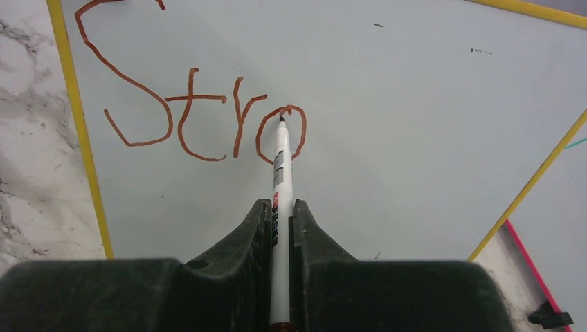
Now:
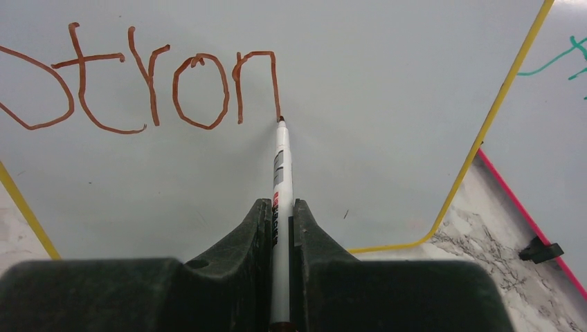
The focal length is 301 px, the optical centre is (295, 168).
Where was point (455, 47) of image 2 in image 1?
[505, 129]
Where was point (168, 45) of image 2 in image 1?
[265, 95]
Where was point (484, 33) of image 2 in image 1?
[533, 121]
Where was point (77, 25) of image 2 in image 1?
[196, 70]
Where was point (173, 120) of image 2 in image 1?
[250, 155]
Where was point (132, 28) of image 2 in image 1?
[240, 78]
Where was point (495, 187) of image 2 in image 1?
[511, 247]
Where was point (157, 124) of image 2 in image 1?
[235, 156]
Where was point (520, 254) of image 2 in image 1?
[529, 316]
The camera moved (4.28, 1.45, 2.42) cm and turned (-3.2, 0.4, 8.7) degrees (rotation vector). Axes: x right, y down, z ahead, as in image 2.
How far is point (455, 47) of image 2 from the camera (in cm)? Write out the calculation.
Match in image 1: (505, 129)
Lens distortion: small
Without the rotation = (505, 129) rotated by (3.2, -0.4, -8.7) degrees = (495, 81)
Shift in x = 495 − 455 = 40 px
Pixels from centre = 495 − 295 = 200 px
Depth = (focal length × move right − pixels from centre × move ahead) / shift = (301 × 4.28 − 200 × 2.42) / 40 = (1288.28 − 484) / 40 = 804.28 / 40 = 20.1 cm
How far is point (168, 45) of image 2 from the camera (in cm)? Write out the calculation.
Match in image 1: (265, 95)
Lens distortion: small
Without the rotation = (265, 95) rotated by (3.2, -0.4, -8.7) degrees = (250, 83)
Shift in x = 250 − 168 = 82 px
Pixels from centre = 250 − 295 = -45 px
Depth = (focal length × move right − pixels from centre × move ahead) / shift = (301 × 4.28 − (-45) × 2.42) / 82 = (1288.28 − (-108.9)) / 82 = 1397.18 / 82 = 17.0 cm
